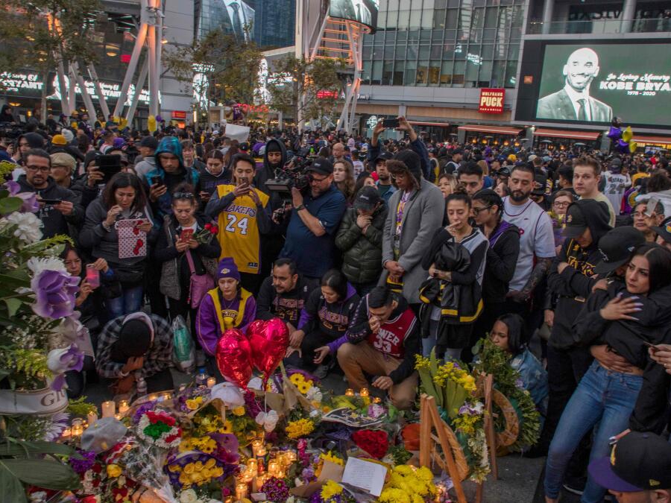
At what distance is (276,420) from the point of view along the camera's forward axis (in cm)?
275

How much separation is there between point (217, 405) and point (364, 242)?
2696 mm

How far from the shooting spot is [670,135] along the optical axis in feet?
105

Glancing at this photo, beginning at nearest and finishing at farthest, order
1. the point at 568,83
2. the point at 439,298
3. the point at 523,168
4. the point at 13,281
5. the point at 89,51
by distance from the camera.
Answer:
the point at 13,281 < the point at 439,298 < the point at 523,168 < the point at 89,51 < the point at 568,83

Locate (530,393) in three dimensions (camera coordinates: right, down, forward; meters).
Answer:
(1.46, 1.06, 3.65)

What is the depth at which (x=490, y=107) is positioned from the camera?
38655mm

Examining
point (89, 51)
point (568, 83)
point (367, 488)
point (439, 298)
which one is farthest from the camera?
point (568, 83)

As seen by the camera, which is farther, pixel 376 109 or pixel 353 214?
pixel 376 109

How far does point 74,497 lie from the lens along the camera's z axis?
201 cm

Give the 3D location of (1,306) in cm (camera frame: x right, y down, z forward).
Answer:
(-95, 16, 143)

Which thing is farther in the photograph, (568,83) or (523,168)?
(568,83)

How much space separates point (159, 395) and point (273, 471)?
3.19ft

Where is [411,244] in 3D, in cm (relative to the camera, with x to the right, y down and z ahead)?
(69, -6, 444)

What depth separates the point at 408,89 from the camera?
43.0m

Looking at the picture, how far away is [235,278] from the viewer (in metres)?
4.52

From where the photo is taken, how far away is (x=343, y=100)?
1542 inches

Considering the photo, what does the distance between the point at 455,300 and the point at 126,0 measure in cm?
2973

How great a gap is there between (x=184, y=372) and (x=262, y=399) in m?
2.15

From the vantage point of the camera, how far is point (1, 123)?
14.9m

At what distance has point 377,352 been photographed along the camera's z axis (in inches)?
177

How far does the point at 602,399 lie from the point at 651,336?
487mm

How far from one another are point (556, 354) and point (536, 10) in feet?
134

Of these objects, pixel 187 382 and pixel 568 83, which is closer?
pixel 187 382
